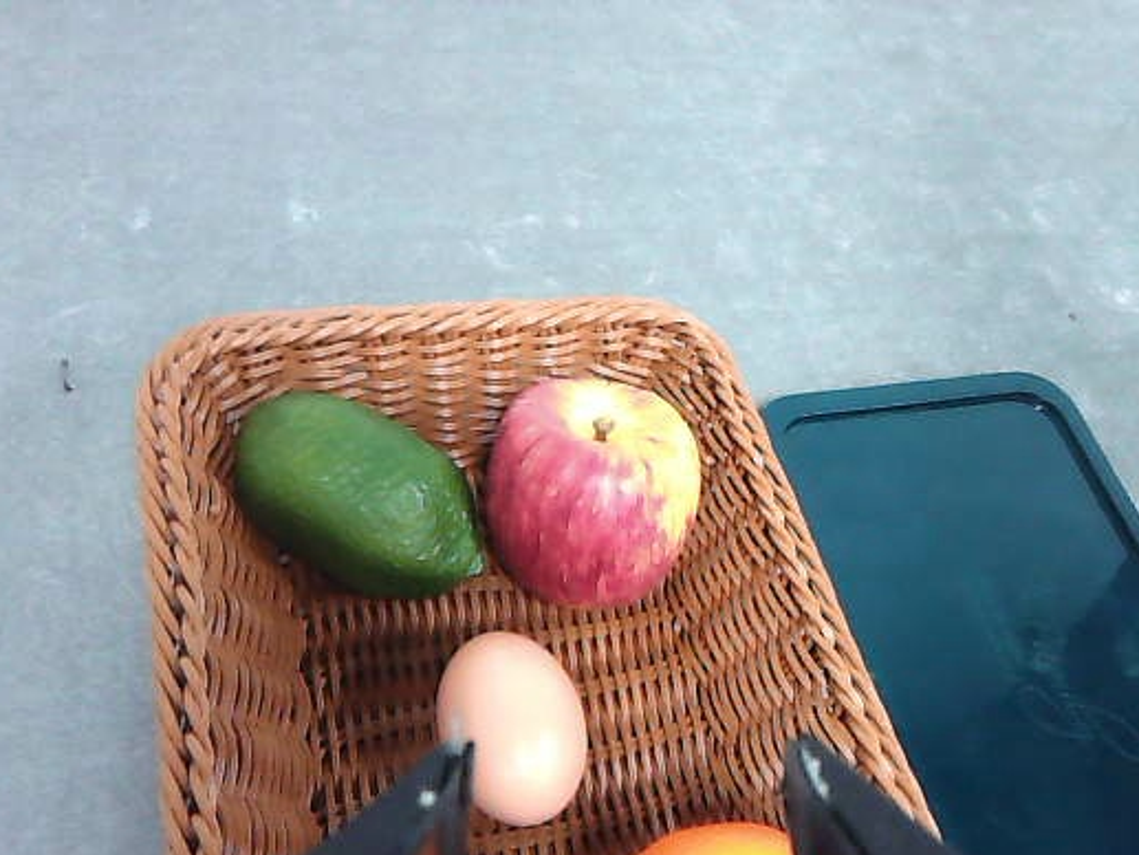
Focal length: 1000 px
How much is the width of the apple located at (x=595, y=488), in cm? About 6.8 centimeters across.
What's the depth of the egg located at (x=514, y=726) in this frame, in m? 0.287 meters.
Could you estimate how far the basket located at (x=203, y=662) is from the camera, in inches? Around 10.4 inches.
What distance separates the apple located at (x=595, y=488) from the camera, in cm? The camera is 30.1 centimeters from the apple located at (x=595, y=488).
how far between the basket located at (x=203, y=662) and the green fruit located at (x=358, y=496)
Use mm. Around 66 millimeters.
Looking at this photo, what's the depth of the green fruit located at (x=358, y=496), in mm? Approximately 303 millimeters.
